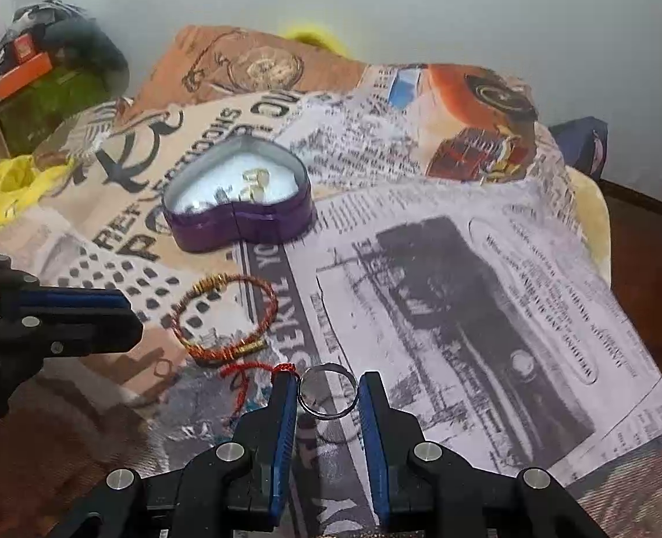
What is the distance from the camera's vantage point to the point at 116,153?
301mm

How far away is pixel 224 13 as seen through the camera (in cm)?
114.6

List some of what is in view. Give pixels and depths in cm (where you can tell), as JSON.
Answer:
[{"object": "red-and-gold braided bracelet", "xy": [217, 284]}, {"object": "purple heart-shaped tin", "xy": [240, 227], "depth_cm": 22.9}, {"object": "larger silver ring", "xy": [328, 414]}, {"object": "newspaper-print blanket", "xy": [479, 272], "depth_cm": 19.8}]

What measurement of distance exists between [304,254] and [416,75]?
1.907 ft

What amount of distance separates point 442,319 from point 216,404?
0.381ft

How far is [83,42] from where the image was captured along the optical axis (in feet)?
3.49

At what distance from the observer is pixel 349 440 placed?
130 millimetres

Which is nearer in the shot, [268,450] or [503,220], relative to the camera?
[268,450]

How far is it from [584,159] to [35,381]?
4.870 ft

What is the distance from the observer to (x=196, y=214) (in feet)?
0.69

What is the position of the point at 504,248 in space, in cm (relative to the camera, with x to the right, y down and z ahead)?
(11.4, -1.5, 21.8)

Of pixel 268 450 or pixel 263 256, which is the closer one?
pixel 268 450

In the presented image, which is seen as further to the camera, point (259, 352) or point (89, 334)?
point (259, 352)

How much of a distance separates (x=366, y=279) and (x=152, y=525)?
6.43 inches

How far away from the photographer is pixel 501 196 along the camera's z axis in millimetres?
279

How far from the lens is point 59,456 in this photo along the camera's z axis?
4.51 inches

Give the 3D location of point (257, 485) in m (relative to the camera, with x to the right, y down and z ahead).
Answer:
(-0.016, 0.047, 0.067)

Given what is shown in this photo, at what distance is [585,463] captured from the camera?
0.11 m
